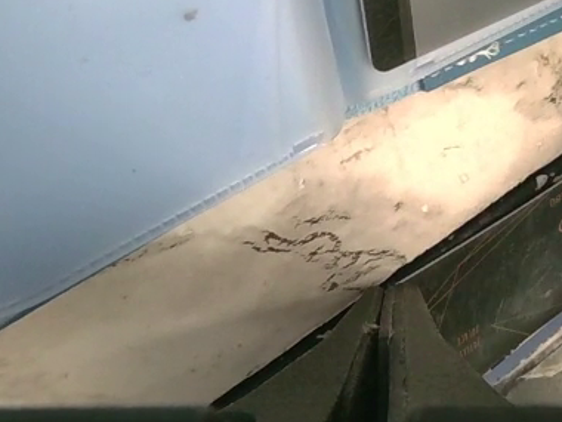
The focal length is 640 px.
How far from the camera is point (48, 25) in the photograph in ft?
0.245

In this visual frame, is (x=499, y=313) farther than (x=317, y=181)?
Yes

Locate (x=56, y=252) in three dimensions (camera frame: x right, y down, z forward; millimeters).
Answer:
(-27, 5, 87)

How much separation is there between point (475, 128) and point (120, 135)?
0.081 metres

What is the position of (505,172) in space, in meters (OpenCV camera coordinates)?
(0.054, -0.009, 0.148)

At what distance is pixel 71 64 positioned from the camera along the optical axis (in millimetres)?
78

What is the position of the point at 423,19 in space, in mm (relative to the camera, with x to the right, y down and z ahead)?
(24, -32, 104)

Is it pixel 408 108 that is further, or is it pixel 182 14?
pixel 408 108

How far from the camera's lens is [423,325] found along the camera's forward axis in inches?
4.32

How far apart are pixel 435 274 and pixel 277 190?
5.5 cm

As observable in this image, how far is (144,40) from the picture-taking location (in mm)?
80

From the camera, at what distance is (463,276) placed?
0.521 feet

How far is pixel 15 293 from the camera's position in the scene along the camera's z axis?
87 millimetres

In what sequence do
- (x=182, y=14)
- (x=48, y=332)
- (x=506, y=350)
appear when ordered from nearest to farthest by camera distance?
(x=182, y=14) → (x=48, y=332) → (x=506, y=350)

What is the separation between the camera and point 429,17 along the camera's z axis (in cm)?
10.5

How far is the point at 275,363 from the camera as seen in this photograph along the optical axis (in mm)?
141

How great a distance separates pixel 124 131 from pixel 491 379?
0.480 feet

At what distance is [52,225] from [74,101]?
0.016 m

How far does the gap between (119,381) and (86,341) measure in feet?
0.040

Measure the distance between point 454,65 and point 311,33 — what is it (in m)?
0.036

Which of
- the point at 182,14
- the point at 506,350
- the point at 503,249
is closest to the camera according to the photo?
the point at 182,14

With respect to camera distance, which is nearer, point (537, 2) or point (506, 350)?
point (537, 2)

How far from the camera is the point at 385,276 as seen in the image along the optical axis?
5.72 inches
